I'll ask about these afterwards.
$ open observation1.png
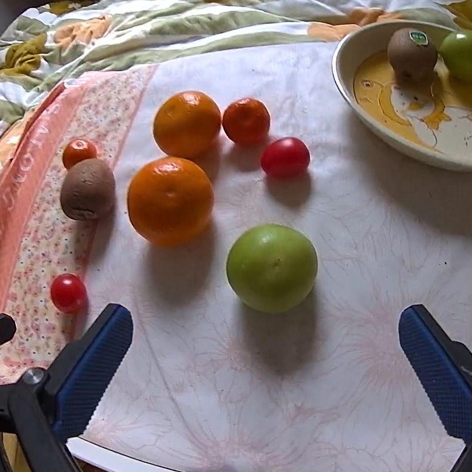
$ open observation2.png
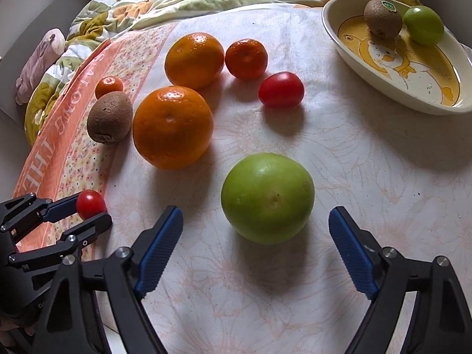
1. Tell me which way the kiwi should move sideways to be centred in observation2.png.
Right
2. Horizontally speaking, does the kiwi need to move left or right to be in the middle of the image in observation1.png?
Left
